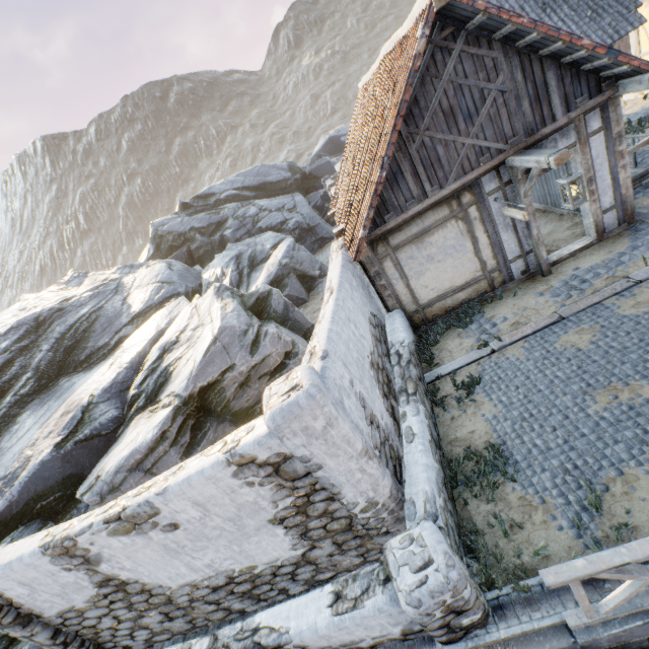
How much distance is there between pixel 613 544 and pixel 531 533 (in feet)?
2.63

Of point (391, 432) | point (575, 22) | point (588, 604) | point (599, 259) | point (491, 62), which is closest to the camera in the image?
point (588, 604)

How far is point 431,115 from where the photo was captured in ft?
20.1

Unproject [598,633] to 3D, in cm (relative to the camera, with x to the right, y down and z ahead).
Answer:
(276, 311, 327)

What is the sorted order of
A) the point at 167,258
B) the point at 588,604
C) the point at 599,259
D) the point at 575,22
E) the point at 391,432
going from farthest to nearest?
the point at 167,258 > the point at 575,22 > the point at 599,259 > the point at 391,432 > the point at 588,604

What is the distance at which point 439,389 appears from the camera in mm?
6785

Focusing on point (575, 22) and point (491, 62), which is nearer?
point (491, 62)

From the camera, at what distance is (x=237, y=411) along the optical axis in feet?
27.0

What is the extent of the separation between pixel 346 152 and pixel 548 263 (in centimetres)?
780

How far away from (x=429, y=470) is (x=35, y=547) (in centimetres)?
555

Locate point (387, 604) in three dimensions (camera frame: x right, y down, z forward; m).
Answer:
(0.70, 3.08, 3.56)

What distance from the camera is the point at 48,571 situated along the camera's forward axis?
4590 mm

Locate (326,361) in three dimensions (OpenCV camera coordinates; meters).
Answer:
(0.02, 0.48, 4.19)

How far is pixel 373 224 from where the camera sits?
7.04m

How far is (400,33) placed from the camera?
651cm

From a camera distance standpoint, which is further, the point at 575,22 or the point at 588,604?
the point at 575,22

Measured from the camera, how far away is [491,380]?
629 cm

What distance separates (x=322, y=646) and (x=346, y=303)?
188 inches

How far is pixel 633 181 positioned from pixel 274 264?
12.6m

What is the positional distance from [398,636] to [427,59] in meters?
8.66

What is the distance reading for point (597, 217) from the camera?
24.2ft

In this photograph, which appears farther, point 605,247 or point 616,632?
point 605,247

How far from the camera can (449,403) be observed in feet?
21.0
